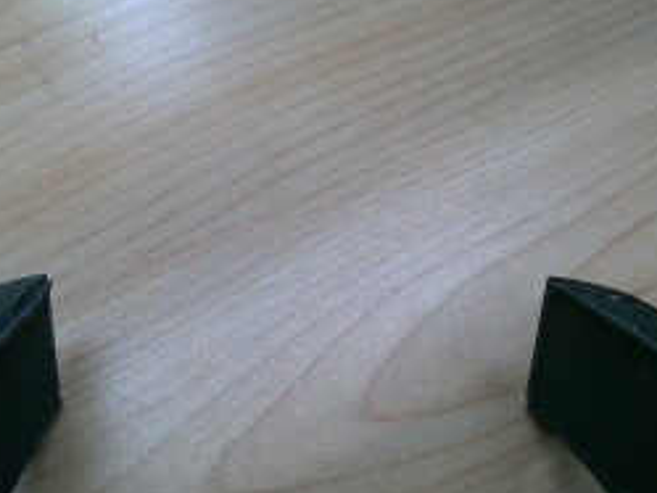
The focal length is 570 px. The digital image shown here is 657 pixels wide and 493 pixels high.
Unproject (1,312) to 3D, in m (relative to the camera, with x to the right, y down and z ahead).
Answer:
(-0.042, 0.008, 0.069)

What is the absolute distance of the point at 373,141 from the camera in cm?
13.2

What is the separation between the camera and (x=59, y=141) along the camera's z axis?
0.397 ft

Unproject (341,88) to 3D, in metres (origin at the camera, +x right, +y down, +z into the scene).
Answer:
(0.003, -0.037, 0.139)

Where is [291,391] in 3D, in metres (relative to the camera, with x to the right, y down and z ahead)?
(-0.007, 0.026, 0.100)

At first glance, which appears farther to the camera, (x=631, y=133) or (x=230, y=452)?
(x=631, y=133)

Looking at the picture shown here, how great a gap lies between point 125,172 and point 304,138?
4.0cm

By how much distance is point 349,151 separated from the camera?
0.130 m

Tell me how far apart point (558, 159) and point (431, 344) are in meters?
0.055

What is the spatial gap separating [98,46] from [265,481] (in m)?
0.110

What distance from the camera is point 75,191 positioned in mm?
115

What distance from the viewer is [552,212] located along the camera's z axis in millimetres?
128

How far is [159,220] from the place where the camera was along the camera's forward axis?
0.114m

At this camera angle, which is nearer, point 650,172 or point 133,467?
point 133,467

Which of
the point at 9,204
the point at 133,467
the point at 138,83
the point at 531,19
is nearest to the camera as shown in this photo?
the point at 133,467

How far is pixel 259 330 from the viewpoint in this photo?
0.105 metres

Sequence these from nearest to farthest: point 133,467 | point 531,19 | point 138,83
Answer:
point 133,467
point 138,83
point 531,19

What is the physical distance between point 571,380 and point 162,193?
8.2 cm

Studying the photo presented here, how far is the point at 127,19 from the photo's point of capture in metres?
0.143

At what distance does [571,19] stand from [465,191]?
0.218ft

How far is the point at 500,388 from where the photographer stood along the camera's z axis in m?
0.106

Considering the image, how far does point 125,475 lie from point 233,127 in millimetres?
77

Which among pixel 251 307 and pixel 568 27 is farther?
pixel 568 27
